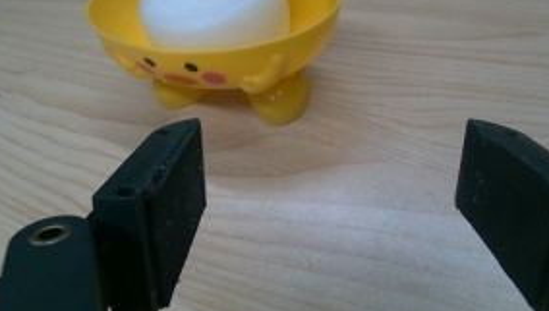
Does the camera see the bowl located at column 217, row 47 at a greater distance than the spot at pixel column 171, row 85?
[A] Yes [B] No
B
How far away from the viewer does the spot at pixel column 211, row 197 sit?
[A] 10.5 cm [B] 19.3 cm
B
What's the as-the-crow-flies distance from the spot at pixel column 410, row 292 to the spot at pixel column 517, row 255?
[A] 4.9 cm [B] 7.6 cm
B
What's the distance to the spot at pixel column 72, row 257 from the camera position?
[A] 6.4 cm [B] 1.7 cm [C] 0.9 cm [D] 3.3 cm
A
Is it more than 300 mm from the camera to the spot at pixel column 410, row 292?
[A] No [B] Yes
A
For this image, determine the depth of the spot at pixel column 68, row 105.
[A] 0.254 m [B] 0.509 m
A
